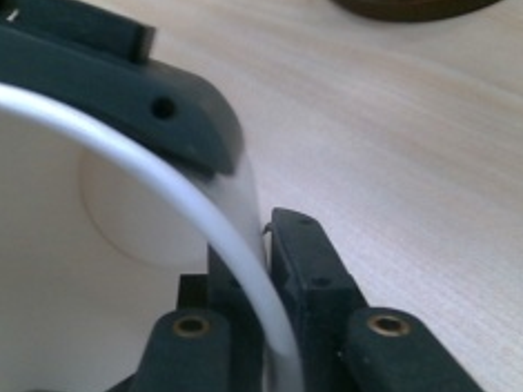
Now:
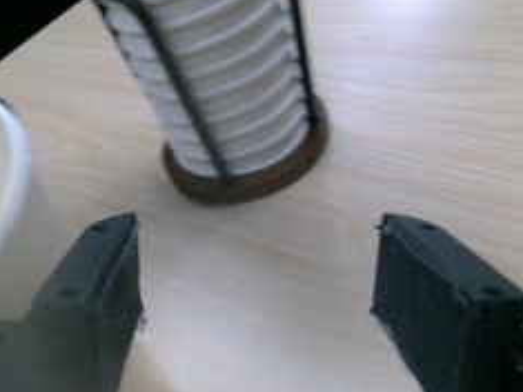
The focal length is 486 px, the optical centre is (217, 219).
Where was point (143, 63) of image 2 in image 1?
out of view
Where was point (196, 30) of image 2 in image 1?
out of view
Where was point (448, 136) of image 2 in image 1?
out of view
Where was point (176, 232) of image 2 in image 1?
[328, 57]
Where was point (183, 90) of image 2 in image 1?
out of view
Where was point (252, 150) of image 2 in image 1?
out of view
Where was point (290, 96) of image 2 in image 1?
out of view
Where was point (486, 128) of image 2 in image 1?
out of view
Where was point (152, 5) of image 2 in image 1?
out of view
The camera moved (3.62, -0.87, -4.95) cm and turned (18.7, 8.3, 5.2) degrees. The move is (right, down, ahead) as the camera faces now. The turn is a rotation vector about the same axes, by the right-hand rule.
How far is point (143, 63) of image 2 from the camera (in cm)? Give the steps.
Same point in image 1: out of view, so can't triangulate
Estimated depth ≈ 24.2 cm
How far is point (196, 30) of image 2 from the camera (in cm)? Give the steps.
Same point in image 1: out of view, so can't triangulate
Estimated depth ≈ 21.5 cm
